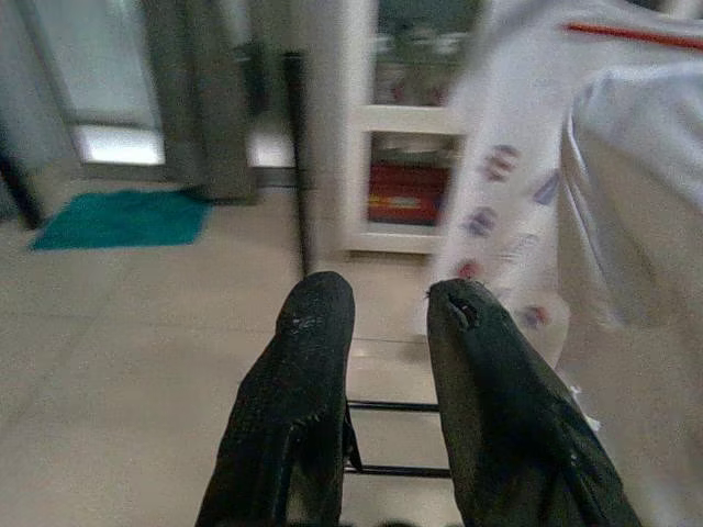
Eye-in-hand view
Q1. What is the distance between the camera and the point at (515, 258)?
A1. About 62.4 centimeters from the camera.

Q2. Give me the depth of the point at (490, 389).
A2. Estimated at 6.5 centimeters.

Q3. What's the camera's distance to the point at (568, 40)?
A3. About 45.6 centimeters from the camera.

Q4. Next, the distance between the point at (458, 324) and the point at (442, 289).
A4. Estimated: 1.3 centimeters.

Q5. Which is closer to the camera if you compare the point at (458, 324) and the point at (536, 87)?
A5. It's the point at (458, 324).

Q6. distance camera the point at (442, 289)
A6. I'd estimate 8.7 centimeters.

